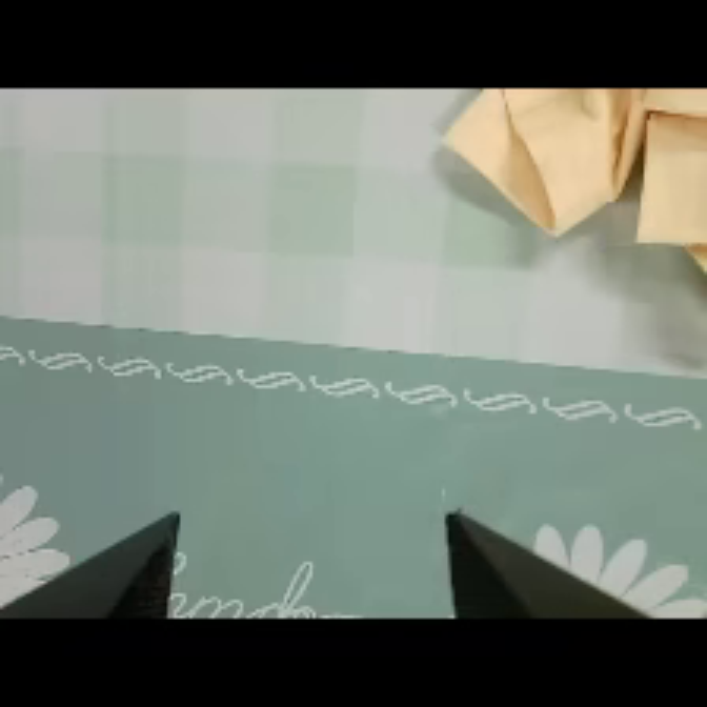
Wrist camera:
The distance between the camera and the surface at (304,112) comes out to three hundred twenty-eight millimetres.
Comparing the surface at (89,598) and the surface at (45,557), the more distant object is the surface at (45,557).
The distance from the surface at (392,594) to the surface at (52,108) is two hundred eighty-seven millimetres.
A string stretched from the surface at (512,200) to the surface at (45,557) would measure two hundred ninety-six millimetres.
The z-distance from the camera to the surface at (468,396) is three hundred forty-one millimetres.
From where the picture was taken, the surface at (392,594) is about three hundred sixty-two millimetres away.
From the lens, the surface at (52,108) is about three hundred forty-three millimetres away.
